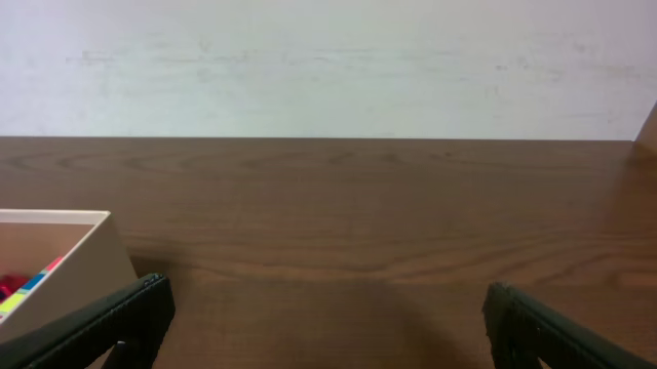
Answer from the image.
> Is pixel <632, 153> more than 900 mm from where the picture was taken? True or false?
false
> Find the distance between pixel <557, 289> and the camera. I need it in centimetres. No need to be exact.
Close to 31 cm.
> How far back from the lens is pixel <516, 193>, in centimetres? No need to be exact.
The depth is 46 cm.
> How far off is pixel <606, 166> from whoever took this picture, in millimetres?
Roughly 523 mm from the viewpoint.
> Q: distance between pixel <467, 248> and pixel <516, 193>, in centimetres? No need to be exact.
Estimated: 16 cm.
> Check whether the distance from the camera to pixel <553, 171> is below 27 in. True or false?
true
